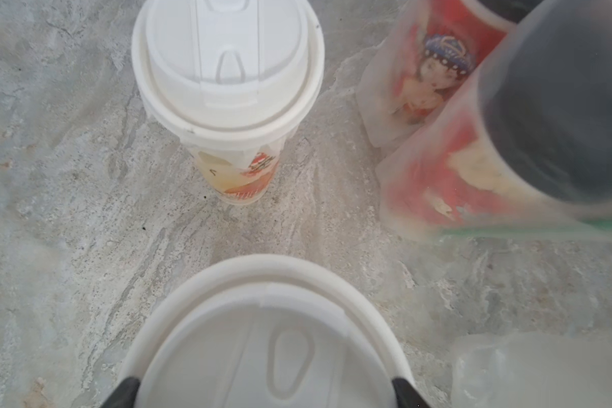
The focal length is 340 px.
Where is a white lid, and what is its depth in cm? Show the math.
Pixel: (228, 45)
Edge pixels: (133, 53), (323, 53)
Size in the image = 323 − 133 = 190 px
True size ≈ 8.5 cm
Distance from the camera = focal length × true size ÷ size in the image = 340 × 8.5 ÷ 190 = 15.2 cm
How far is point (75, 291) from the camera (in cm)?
28.6
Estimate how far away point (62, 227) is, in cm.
29.8
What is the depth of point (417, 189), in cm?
24.1
